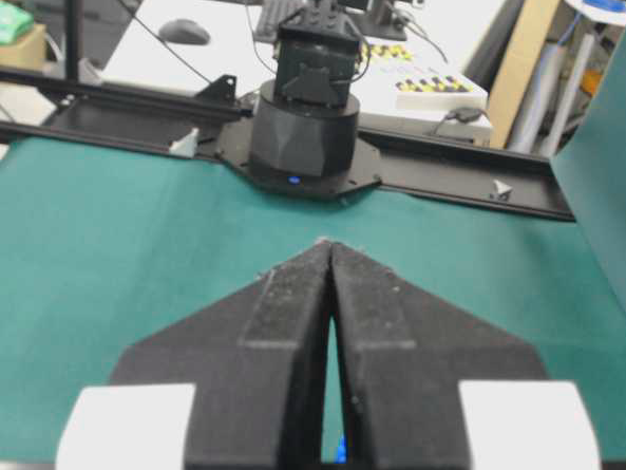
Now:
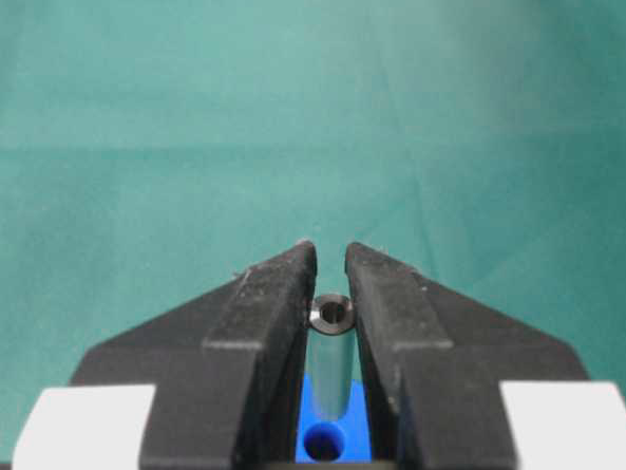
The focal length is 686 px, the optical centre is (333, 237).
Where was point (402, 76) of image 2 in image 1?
[450, 298]
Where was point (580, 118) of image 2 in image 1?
[559, 340]
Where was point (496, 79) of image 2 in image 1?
[508, 310]
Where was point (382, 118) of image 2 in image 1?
hidden
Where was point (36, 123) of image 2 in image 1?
[239, 285]
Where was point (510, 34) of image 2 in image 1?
[520, 287]
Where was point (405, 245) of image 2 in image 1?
hidden
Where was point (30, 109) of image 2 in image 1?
[235, 277]
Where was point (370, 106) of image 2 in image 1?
hidden
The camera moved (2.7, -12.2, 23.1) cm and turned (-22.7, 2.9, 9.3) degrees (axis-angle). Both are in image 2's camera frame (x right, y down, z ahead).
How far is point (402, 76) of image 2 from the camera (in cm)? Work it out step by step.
In image 1: (450, 298)
Lens distortion: small
With the camera's turn undone = (450, 298) rotated by (22.7, -2.9, -9.3) degrees = (405, 3)
Parallax in y = 3 − 76 = -73 px
Pixels from centre = 3 − 237 = -234 px
Depth = (focal length × move down − pixels from centre × move ahead) / parallax = (686 × (-12.2) − (-234) × 23.1) / (-73) = (-8369.2 − (-5405.4)) / (-73) = -2963.8 / (-73) = 40.6 cm
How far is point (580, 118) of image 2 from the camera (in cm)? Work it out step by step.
In image 1: (559, 340)
Lens distortion: small
With the camera's turn undone = (559, 340) rotated by (22.7, -2.9, -9.3) degrees = (518, 29)
Parallax in y = 29 − 118 = -89 px
Pixels from centre = 29 − 237 = -208 px
Depth = (focal length × move down − pixels from centre × move ahead) / parallax = (686 × (-12.2) − (-208) × 23.1) / (-89) = (-8369.2 − (-4804.8)) / (-89) = -3564.4 / (-89) = 40.0 cm
